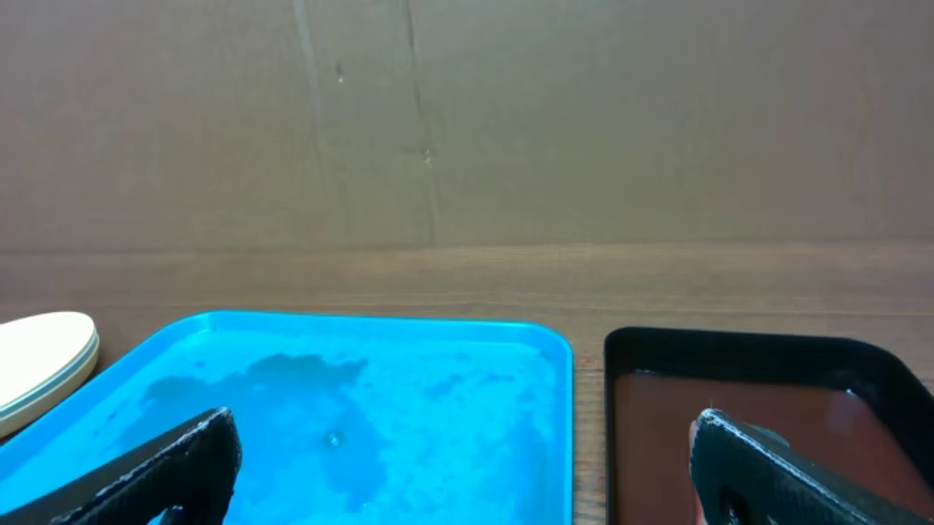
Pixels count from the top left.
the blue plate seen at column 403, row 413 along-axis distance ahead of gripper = 0.208 m
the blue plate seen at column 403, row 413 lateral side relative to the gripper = left
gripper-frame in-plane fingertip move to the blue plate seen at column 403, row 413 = left: 0.047 m, down: 0.185 m
